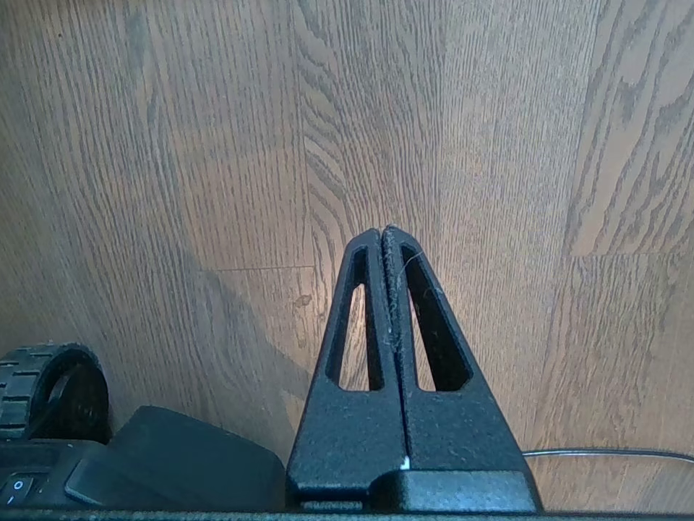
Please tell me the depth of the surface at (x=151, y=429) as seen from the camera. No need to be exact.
The camera is 19 inches from the surface at (x=151, y=429).
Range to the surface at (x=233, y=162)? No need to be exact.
17 inches from the camera.
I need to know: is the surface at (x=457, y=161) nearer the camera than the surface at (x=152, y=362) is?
yes
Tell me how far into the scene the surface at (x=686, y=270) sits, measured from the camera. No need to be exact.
19 inches.
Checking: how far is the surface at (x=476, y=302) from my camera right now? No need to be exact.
Looks like 19 inches.
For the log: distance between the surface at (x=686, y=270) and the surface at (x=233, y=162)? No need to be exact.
I'd say 18 inches.
